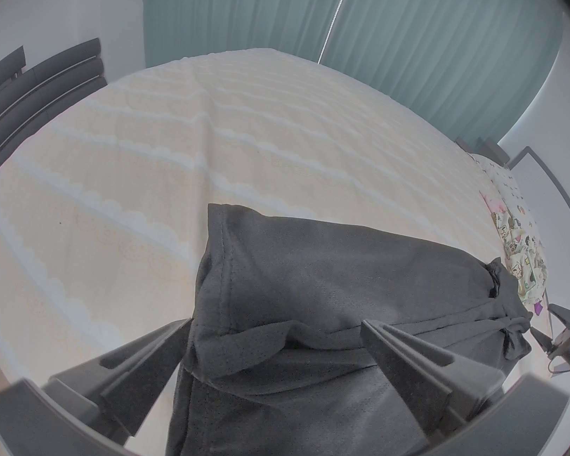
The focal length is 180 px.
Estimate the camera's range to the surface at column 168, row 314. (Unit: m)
0.089
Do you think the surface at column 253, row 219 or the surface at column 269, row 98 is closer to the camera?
surface at column 253, row 219
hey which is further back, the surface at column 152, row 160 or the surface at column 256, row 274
surface at column 152, row 160
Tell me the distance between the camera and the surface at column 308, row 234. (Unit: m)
0.137
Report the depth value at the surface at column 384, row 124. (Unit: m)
0.410
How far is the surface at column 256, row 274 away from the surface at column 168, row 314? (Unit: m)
0.060
